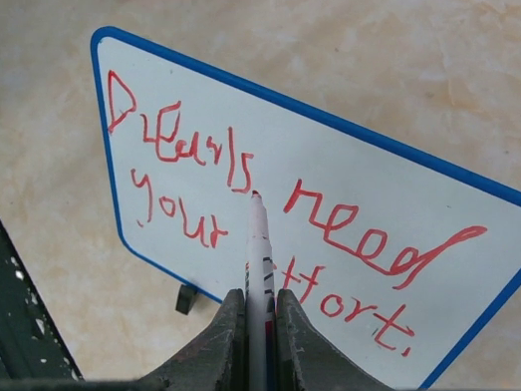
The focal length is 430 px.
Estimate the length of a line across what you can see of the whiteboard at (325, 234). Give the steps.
Physical size ~ 29.8 cm
Opposite edges: (105, 144), (498, 306)
Apparent size = sqrt((498 - 105)**2 + (306 - 144)**2) = 425 px
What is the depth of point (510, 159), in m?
0.383
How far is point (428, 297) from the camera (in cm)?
27.0
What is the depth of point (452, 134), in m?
0.395
